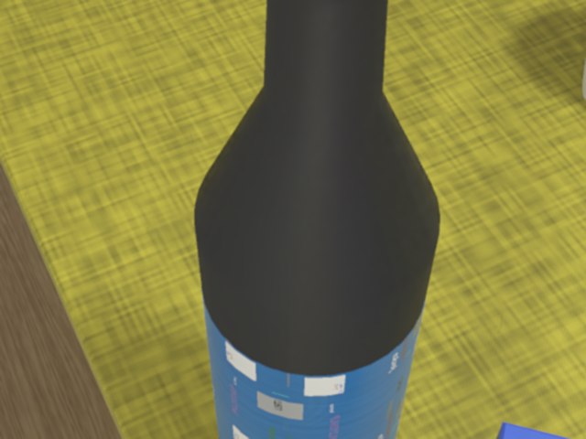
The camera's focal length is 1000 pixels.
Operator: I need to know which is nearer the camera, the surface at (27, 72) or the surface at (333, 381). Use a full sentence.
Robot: Of the surface at (333, 381) and the surface at (27, 72), the one nearer the lens is the surface at (333, 381).
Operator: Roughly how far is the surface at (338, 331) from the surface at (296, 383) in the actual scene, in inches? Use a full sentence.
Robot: From the surface at (338, 331) to the surface at (296, 383) it is 1.4 inches.
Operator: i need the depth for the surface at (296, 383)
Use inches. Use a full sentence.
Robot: From the lens, the surface at (296, 383) is about 12.6 inches away.
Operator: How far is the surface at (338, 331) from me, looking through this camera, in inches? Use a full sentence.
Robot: The distance from the camera to the surface at (338, 331) is 11.6 inches.
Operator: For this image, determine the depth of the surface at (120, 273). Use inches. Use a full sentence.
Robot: From where the picture was taken, the surface at (120, 273) is about 20.4 inches away.
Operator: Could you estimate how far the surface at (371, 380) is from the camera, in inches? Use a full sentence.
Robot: The camera is separated from the surface at (371, 380) by 12.9 inches.
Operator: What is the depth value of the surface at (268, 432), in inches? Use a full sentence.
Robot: The estimated depth of the surface at (268, 432) from the camera is 14.0 inches.
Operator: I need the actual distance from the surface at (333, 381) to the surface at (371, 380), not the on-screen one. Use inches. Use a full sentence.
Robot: Measured in 3D, the distance from the surface at (333, 381) to the surface at (371, 380) is 0.6 inches.
